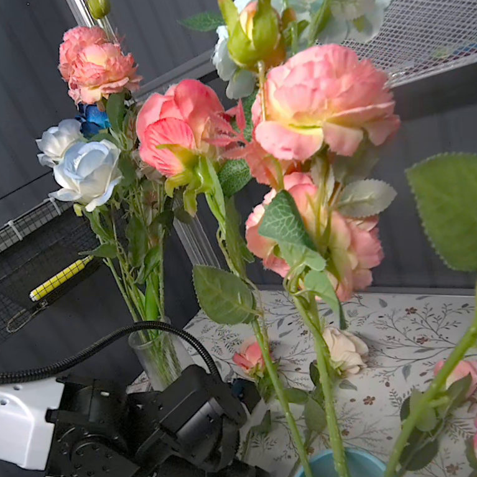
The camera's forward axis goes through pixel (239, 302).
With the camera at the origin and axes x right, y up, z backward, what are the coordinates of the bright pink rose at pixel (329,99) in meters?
(0.048, 0.085, -0.189)

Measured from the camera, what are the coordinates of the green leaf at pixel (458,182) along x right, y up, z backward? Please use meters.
(0.080, 0.038, -0.142)

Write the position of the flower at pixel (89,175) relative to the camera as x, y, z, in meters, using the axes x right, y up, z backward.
(-0.135, 0.120, -0.424)

